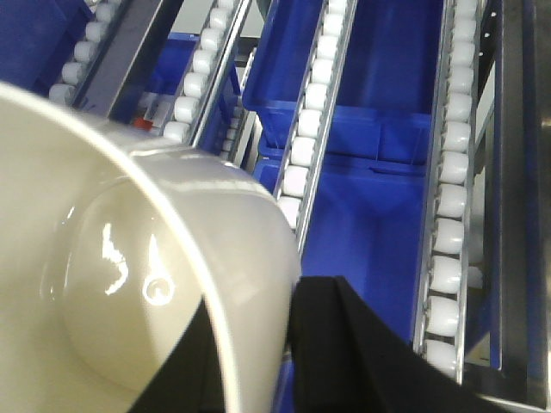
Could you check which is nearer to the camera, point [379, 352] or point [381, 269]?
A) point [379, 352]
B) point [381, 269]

A)

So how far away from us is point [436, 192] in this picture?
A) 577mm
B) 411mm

B)

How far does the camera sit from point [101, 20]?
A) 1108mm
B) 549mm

B)

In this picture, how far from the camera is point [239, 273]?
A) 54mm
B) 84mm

B)

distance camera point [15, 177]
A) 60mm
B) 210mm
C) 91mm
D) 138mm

D)

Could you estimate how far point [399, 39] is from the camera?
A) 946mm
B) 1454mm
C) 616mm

A)

